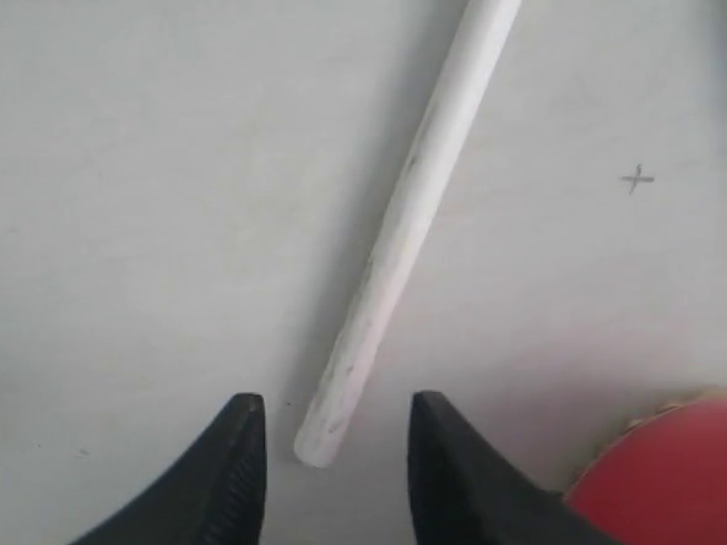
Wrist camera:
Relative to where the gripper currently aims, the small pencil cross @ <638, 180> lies 9.3 cm to the right and 3.4 cm up.
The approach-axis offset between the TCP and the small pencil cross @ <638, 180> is 8.3 cm.
